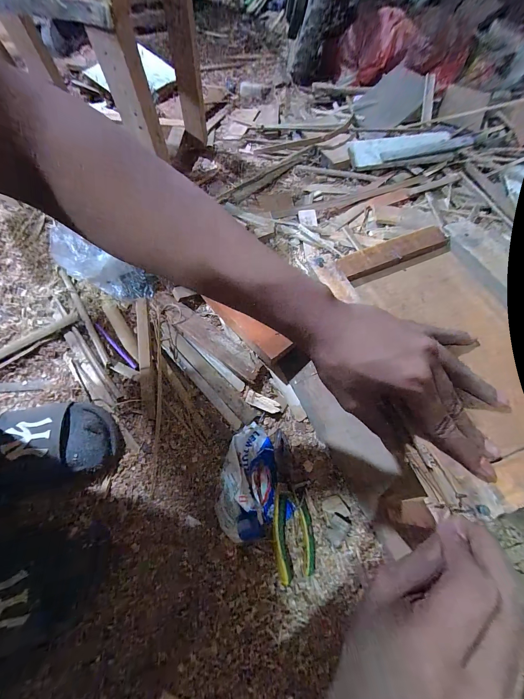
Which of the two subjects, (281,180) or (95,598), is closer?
(95,598)

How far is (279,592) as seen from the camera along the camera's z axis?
1.100ft

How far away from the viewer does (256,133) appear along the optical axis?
2.534 feet

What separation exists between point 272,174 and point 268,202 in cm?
10.5

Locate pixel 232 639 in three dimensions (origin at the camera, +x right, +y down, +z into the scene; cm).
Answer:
(-3.3, 32.7, 31.4)

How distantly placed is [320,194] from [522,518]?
69.6 centimetres

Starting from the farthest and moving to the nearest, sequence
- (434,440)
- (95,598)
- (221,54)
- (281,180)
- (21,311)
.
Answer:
1. (221,54)
2. (281,180)
3. (21,311)
4. (95,598)
5. (434,440)

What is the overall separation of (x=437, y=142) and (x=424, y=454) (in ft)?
2.71

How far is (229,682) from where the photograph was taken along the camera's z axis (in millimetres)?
298

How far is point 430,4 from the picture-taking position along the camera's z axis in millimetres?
950

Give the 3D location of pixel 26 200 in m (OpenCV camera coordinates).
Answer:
(-0.170, -0.107, 0.200)

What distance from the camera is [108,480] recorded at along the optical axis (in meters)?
0.39

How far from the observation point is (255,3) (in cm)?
101.2

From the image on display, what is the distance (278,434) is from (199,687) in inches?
10.76

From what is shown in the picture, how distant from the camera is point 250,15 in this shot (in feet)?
3.56

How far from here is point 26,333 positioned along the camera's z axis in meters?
0.48

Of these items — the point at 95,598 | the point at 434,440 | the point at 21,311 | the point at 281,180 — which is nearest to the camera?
the point at 434,440

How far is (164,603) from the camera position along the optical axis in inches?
12.98

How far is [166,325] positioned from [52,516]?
12.27 inches

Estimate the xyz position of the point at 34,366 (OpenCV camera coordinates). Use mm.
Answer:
(-383, 28, 466)

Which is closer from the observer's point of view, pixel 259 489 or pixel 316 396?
pixel 259 489

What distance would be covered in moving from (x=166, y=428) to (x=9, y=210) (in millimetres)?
595

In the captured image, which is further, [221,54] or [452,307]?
[221,54]
